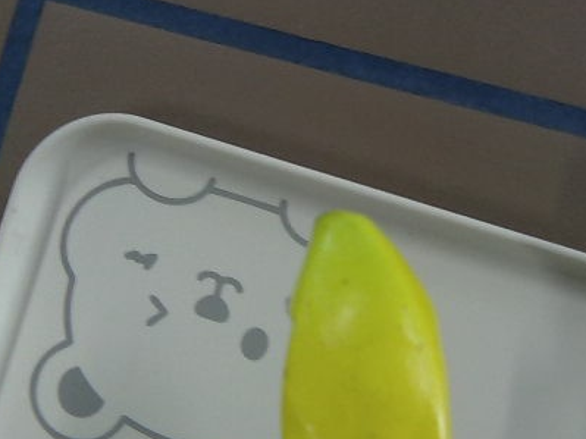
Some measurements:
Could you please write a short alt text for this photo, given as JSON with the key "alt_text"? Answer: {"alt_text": "A yellow, banana-like object in front of a pale tray with a grey cartoon bear design, on a brown surface marked with blue strips."}
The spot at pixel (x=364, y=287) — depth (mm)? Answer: 140 mm
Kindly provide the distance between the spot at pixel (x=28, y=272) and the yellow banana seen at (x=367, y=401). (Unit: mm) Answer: 150 mm
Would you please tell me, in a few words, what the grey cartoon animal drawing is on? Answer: On the pale tray.
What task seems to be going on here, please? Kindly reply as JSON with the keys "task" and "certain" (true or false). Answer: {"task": "possibly placing a yellow, banana-like object on a tray or picking it up from there", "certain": false}
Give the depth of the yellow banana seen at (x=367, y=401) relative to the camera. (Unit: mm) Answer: 134 mm
